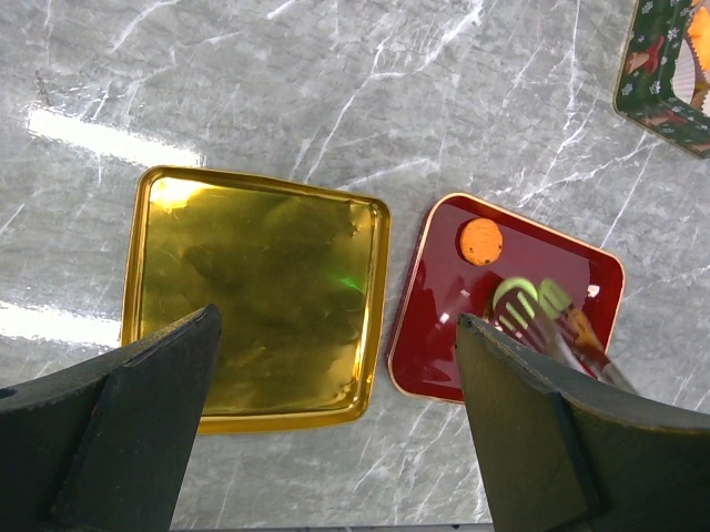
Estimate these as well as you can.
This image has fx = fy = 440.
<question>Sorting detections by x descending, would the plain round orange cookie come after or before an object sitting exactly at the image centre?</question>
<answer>before</answer>
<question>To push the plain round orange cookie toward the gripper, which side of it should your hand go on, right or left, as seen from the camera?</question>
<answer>right</answer>
